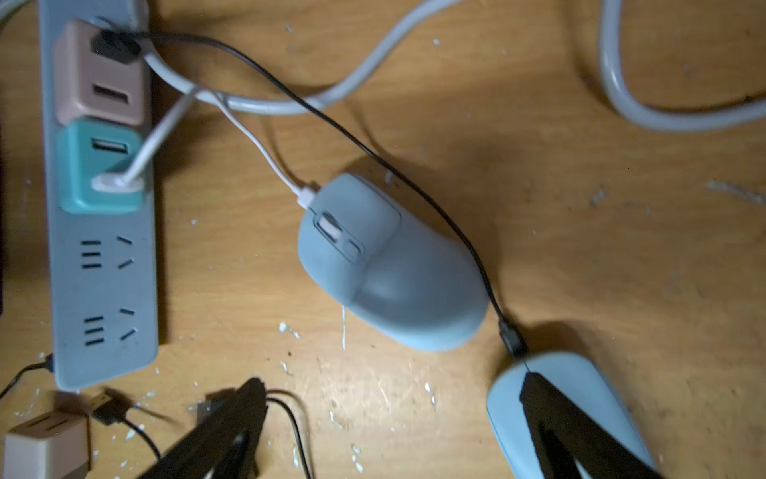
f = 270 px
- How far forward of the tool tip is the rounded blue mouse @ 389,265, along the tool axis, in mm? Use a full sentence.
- Depth-wise, along the approach, the rounded blue mouse @ 389,265 lies in front of the fingers by 42 mm.
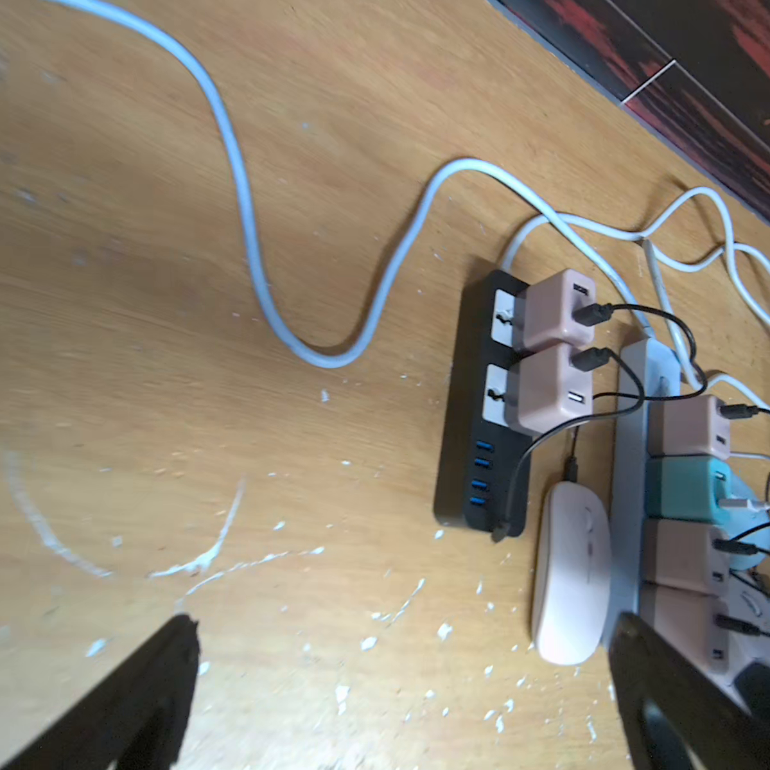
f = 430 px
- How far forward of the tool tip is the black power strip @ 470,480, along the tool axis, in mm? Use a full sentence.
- Depth-wise, along the approach, the black power strip @ 470,480 lies in front of the fingers by 142 mm.
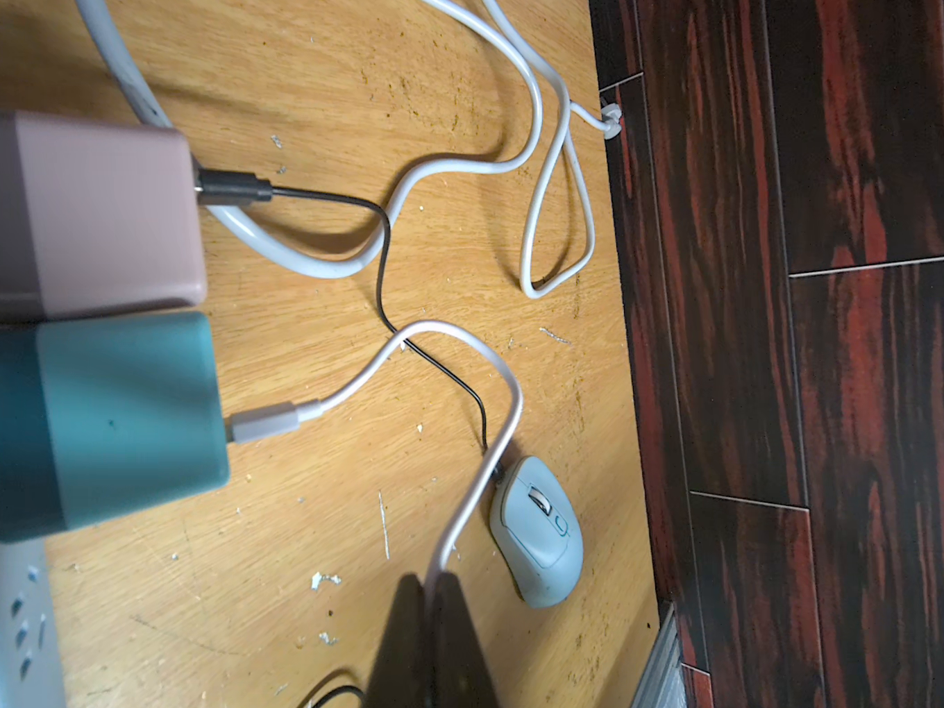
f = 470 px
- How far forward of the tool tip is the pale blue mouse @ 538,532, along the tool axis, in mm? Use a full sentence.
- Depth-wise, along the approach, the pale blue mouse @ 538,532 lies in front of the fingers by 145 mm.
